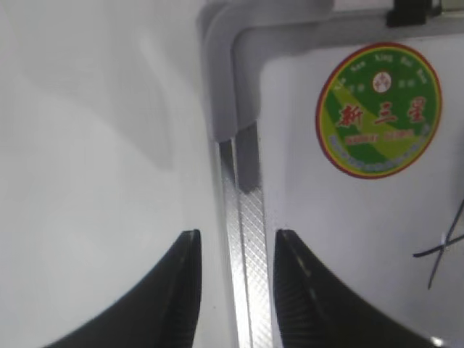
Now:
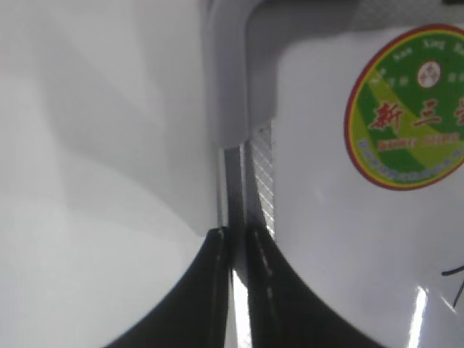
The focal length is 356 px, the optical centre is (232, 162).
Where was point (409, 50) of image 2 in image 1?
[363, 63]
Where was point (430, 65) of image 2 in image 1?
[382, 75]
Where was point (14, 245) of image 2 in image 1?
[51, 222]
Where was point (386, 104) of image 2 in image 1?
[348, 106]
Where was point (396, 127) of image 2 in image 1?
[359, 125]
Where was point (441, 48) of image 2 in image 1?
[390, 60]
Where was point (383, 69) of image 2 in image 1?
[343, 79]
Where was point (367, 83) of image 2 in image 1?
[331, 89]
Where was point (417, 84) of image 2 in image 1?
[373, 90]
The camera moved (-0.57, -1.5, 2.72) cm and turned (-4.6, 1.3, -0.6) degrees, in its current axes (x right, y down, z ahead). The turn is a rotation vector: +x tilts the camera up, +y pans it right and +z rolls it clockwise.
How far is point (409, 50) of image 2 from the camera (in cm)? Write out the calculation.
In image 1: (363, 63)
Lens distortion: small
Corrected for the turn = (363, 63) rotated by (4.6, -1.3, 0.6) degrees = (358, 34)
Parallax in x = 358 - 409 = -51 px
Pixels from centre = 358 - 232 = 126 px
Depth = (focal length × move right - pixels from centre × move ahead) / parallax = (356 × (-0.57) - 126 × 2.72) / (-51) = (-202.92 - 342.72) / (-51) = -545.64 / (-51) = 10.7 cm
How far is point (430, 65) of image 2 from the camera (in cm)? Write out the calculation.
In image 1: (382, 75)
Lens distortion: small
Corrected for the turn = (382, 75) rotated by (4.6, -1.3, 0.6) degrees = (377, 47)
Parallax in x = 377 - 430 = -53 px
Pixels from centre = 377 - 232 = 145 px
Depth = (focal length × move right - pixels from centre × move ahead) / parallax = (356 × (-0.57) - 145 × 2.72) / (-53) = (-202.92 - 394.4) / (-53) = -597.32 / (-53) = 11.3 cm
